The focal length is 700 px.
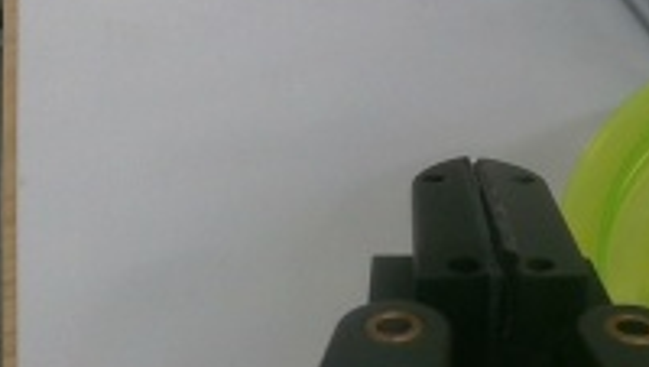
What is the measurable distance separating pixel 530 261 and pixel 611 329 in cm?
1.5

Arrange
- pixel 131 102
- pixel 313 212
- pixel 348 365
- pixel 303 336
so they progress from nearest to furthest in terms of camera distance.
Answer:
pixel 348 365 < pixel 303 336 < pixel 313 212 < pixel 131 102

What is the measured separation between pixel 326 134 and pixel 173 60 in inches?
2.00

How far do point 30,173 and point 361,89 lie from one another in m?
0.09

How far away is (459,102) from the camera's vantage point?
0.635ft

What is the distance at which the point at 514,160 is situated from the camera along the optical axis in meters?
0.18

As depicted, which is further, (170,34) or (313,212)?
(170,34)

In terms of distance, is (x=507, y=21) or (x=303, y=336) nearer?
(x=303, y=336)

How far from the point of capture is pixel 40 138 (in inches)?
7.52

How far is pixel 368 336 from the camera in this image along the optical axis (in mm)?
74

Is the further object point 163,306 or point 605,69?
point 605,69

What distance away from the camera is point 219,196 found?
17.6 centimetres

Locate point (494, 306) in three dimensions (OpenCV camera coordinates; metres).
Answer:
(0.020, 0.015, 0.081)

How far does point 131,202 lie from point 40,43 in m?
0.07

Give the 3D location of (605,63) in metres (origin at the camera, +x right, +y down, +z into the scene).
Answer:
(0.084, -0.036, 0.202)

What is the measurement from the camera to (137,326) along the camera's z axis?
0.16 metres

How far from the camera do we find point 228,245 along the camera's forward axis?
0.17m

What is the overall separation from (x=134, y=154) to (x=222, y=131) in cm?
2.2

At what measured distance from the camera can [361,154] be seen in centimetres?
18.3

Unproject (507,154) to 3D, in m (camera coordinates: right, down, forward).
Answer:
(0.048, -0.008, 0.181)

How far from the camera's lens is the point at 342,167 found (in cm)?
18.0

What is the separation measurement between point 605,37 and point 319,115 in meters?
0.09

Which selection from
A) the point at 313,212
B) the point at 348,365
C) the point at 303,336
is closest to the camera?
the point at 348,365
